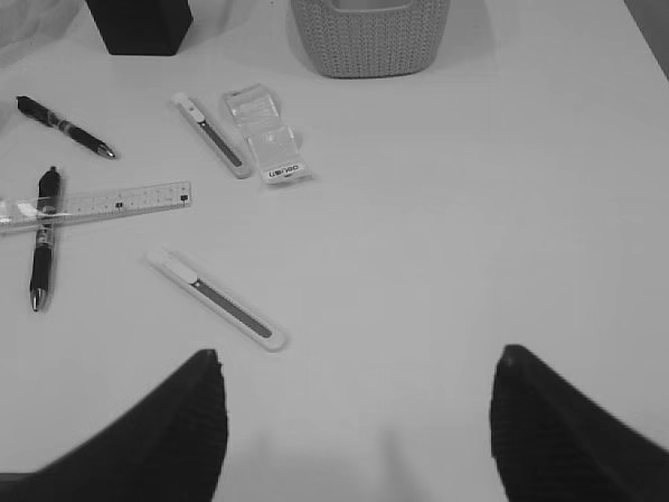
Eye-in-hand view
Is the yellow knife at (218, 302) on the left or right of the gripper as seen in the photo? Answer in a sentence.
Compared with the jaws, the yellow knife at (218, 302) is off to the left.

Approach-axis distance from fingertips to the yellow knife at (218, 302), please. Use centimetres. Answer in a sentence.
To be level with the yellow knife at (218, 302), the gripper must still advance 23.3 cm.

